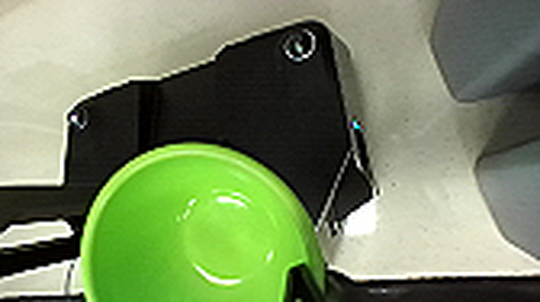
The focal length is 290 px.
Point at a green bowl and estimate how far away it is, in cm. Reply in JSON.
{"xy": [197, 229], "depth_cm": 18.2}
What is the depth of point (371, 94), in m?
0.712
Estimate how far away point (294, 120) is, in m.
0.477
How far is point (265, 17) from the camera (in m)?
0.858
